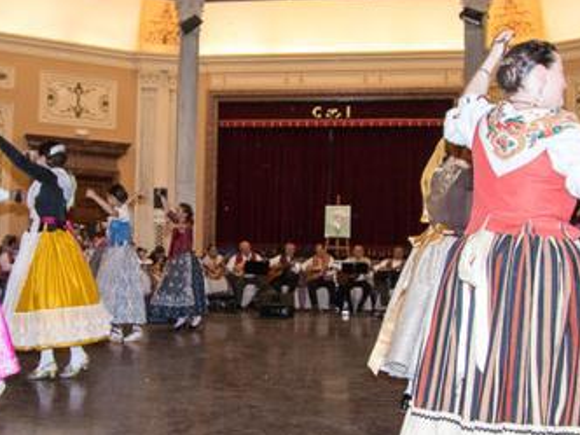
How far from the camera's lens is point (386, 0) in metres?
14.8

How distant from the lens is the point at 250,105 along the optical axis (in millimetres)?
15343

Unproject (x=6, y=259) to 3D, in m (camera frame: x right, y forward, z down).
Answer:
(-2.99, 8.82, 0.44)

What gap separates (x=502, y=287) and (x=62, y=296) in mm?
3349

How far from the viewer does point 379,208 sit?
15.4 metres

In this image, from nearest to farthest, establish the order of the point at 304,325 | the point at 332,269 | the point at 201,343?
1. the point at 201,343
2. the point at 304,325
3. the point at 332,269

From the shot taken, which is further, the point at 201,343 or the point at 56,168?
the point at 201,343

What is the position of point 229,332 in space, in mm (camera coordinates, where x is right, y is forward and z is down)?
(-631, 8792, 1183)

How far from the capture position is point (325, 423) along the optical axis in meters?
3.97

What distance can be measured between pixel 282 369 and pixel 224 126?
9.99 metres

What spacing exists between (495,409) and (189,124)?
10046 millimetres

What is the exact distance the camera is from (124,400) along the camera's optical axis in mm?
4393

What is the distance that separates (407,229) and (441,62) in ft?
9.75

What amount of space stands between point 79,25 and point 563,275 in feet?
43.7

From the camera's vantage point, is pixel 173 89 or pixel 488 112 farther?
pixel 173 89

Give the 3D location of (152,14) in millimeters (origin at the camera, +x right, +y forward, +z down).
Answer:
(-2465, 15027, -3630)

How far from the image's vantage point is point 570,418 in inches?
91.3

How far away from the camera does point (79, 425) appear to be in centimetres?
373

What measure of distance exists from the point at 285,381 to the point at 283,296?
695cm

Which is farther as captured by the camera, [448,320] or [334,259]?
[334,259]

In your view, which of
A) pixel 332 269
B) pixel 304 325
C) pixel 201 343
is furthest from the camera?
pixel 332 269

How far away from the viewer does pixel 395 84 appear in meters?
15.0

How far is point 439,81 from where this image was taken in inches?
584
